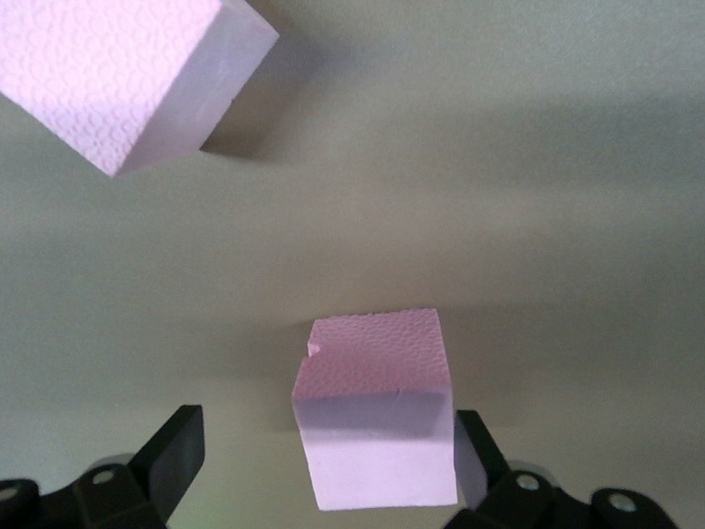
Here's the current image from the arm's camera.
The true width of the pink block at column 372, row 393 is 5.6 cm.
From one end to the other, the pink block at column 372, row 393 is roughly 7.9 cm.
Relative to the camera, the pink block at column 372, row 393 sits at a depth of 14.8 cm.
